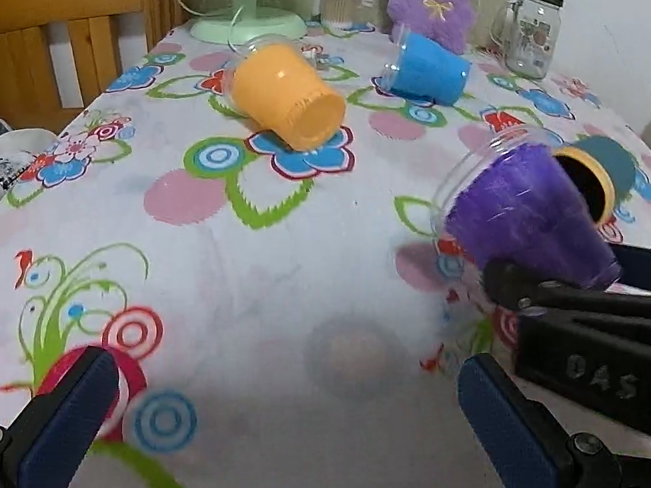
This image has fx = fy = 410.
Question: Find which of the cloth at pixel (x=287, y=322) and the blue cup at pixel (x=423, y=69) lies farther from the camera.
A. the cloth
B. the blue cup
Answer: B

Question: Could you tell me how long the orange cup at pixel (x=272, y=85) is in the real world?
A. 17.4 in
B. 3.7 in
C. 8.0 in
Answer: B

